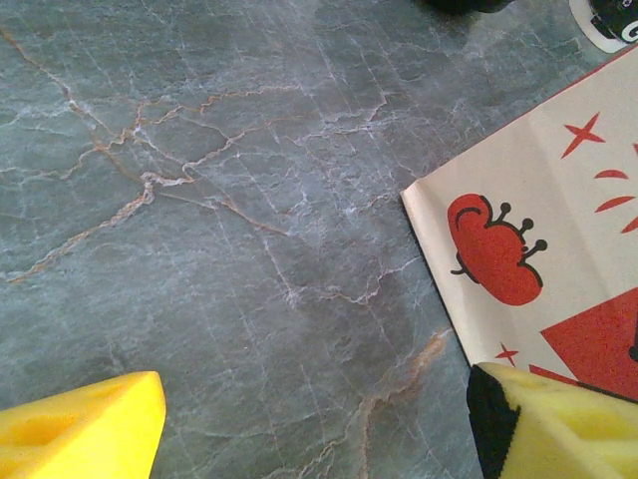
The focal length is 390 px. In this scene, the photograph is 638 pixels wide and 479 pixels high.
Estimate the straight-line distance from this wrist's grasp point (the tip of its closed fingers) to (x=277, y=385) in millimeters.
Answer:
22

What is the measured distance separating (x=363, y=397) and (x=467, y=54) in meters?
0.18

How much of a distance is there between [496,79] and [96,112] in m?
0.20

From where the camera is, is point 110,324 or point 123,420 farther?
point 110,324

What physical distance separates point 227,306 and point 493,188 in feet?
0.29

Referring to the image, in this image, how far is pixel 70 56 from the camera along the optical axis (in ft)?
0.37

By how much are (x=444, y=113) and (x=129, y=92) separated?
0.14 metres

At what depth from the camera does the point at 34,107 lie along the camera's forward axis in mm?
105

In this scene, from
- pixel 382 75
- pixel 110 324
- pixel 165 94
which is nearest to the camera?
pixel 110 324

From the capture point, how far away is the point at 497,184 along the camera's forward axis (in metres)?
0.12

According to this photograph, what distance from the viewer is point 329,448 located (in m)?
0.11

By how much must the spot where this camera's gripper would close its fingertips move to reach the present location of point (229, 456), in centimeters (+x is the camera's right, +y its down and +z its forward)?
(-2.3, 2.1, 0.7)

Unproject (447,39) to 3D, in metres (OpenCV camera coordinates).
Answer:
(0.070, -0.106, 0.205)

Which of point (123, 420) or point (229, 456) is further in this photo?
point (229, 456)

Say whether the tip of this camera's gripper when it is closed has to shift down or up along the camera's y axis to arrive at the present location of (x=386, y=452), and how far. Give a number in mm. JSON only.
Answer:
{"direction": "down", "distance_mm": 30}

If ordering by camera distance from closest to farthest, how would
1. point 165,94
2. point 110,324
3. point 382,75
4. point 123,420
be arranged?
1. point 123,420
2. point 110,324
3. point 165,94
4. point 382,75

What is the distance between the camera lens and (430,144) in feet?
0.57

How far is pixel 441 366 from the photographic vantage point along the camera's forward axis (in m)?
0.14

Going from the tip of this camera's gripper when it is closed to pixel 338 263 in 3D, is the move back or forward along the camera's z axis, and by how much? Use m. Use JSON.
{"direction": "forward", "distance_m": 0.039}

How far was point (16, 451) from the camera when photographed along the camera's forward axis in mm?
60

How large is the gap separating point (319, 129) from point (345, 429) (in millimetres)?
103

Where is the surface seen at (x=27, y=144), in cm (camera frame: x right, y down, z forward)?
(-7.5, -2.5, 10.1)

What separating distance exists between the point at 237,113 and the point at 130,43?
0.127ft

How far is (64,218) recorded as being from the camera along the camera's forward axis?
0.10m

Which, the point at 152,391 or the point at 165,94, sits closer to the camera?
the point at 152,391

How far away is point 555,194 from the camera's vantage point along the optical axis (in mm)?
106

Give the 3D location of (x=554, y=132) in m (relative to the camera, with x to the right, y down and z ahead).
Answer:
(0.064, -0.029, 0.103)
